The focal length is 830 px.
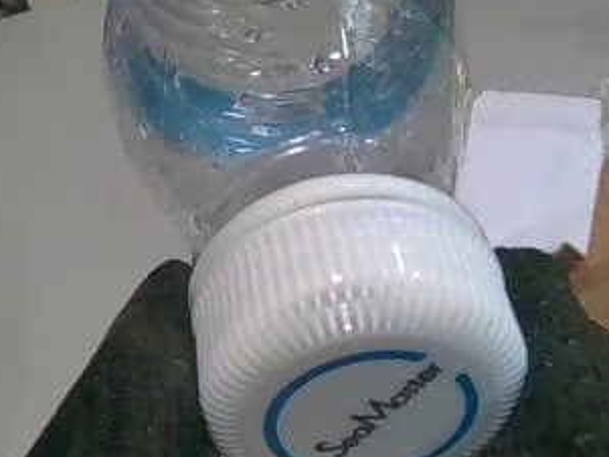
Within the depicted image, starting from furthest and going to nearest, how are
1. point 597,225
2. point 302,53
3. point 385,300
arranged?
point 597,225, point 302,53, point 385,300

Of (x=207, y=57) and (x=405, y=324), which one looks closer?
(x=405, y=324)

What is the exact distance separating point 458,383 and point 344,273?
0.58 inches

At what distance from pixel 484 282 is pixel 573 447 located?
1.5cm

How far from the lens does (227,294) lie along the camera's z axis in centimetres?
7.3

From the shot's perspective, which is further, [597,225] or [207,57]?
[597,225]

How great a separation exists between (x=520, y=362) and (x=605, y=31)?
390mm

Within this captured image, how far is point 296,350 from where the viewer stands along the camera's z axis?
0.07 meters

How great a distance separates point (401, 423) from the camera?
0.07 metres

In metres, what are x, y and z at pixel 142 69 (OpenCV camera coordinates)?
(-0.021, -0.020, 0.104)

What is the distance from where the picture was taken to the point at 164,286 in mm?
85

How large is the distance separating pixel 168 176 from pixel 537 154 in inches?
7.83

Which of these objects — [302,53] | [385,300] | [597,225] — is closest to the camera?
[385,300]

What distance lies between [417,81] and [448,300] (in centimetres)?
4.1

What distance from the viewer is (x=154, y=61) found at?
10.2cm

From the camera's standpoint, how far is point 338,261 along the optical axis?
68 millimetres

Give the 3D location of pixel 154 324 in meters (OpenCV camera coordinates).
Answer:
(-0.014, 0.009, 0.077)

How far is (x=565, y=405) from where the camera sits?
0.226 ft

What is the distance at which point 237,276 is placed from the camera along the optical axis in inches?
2.85

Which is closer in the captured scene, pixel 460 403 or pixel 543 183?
pixel 460 403

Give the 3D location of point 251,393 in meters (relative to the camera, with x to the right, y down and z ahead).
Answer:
(-0.005, 0.014, 0.070)

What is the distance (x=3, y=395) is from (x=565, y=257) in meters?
0.18

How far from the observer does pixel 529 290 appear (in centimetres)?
8.2
